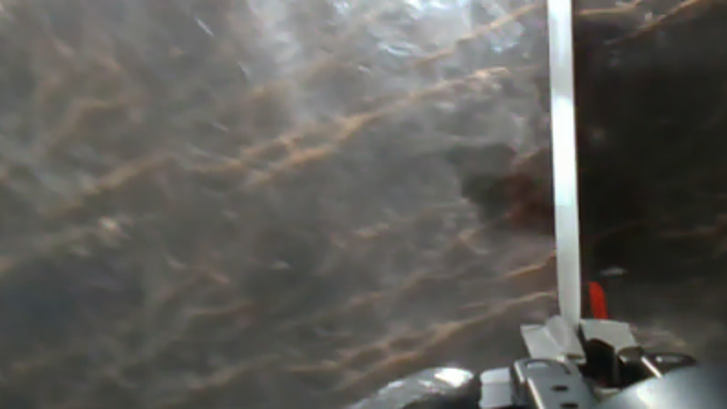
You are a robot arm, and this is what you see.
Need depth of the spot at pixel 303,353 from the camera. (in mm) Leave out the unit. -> 561
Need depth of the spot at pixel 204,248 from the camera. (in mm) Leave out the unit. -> 548
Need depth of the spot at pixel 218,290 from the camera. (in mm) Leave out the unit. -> 555
